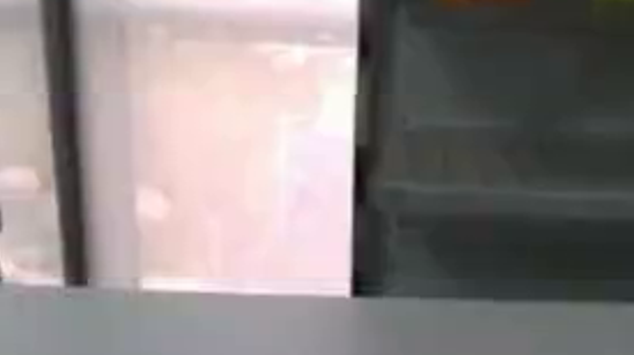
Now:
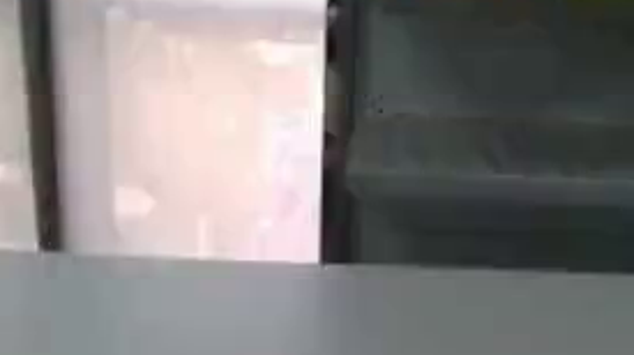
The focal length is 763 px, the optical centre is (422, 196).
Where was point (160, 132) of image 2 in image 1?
[183, 145]
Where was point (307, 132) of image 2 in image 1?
[336, 149]
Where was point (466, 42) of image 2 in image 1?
[492, 53]
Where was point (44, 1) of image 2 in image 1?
[67, 15]
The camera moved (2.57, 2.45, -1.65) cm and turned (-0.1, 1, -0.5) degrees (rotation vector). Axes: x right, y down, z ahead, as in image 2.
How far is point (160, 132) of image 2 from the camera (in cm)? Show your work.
In image 1: (183, 145)
Lens distortion: small
Without the rotation = (183, 145) rotated by (0.1, -1, 0.5) degrees = (169, 141)
Disparity in x = 169 - 160 = 9 px, too small to triangulate
Depth by eye: about 172.9 cm
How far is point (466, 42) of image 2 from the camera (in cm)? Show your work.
In image 1: (492, 53)
Lens distortion: small
Without the rotation = (492, 53) rotated by (0.1, -1, 0.5) degrees = (480, 52)
Disparity in x = 480 - 466 = 14 px
Pixels from centre = 480 - 422 = 58 px
Depth = (focal length * move right - pixels from centre * move ahead) / disparity = (763 * 2.57 - 58 * (-1.65)) / 14 = (1960.91 - (-95.7)) / 14 = 2056.61 / 14 = 146.9 cm
